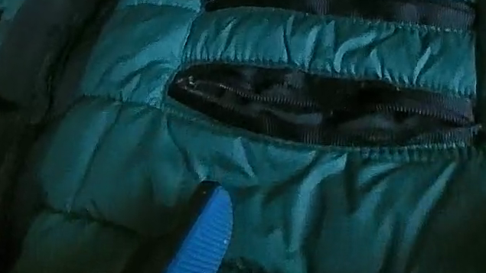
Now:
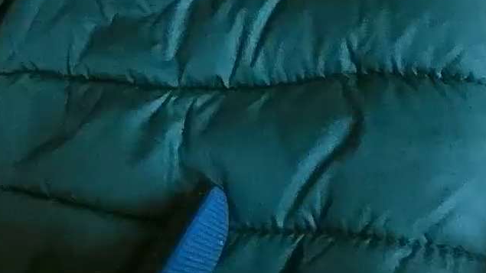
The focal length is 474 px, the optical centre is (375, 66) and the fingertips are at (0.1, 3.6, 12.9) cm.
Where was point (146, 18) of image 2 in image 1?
[252, 188]
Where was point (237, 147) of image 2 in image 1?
out of view
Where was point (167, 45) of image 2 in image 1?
[290, 233]
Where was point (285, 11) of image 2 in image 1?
[439, 215]
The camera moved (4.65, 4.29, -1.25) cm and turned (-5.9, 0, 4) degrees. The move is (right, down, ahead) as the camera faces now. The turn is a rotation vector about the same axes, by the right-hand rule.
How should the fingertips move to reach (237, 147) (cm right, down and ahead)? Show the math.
In image 1: out of view, so can't triangulate
Depth ≈ 11.9 cm
Right of the camera ≈ -3.6 cm
Down from the camera ≈ 2.1 cm
From the fingertips = (right, down, depth) - fingertips = (-3.6, 2.1, 11.9) - (0.1, 3.6, 12.9) = (-3.7, -1.5, -1.0) cm
If I closed now, would that point be between the fingertips? maybe
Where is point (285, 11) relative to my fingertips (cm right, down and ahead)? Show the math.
In image 1: (439, 215)
Lens distortion: small
Corrected for the turn = (439, 215) rotated by (5.9, 0, -4) degrees = (446, 158)
Parallax in x = 446 - 285 = 161 px
Pixels from centre = 446 - 375 = 71 px
Depth = (focal length × move right - pixels from centre × move ahead) / parallax = (474 × 4.65 - 71 × (-1.25)) / 161 = (2204.1 - (-88.75)) / 161 = 2292.85 / 161 = 14.2 cm
Right of the camera = (x - centre x) × depth / focal length = (285 - 375) × 14.2 / 474 = -2.7 cm
Down from the camera = (y - centre y) × depth / focal length = (11 - 66) × 14.2 / 474 = -1.6 cm
From the fingertips = (right, down, depth) - fingertips = (-2.7, -1.6, 14.2) - (0.1, 3.6, 12.9) = (-2.8, -5.2, 1.3) cm
If I closed now, would that point be between the fingertips? no
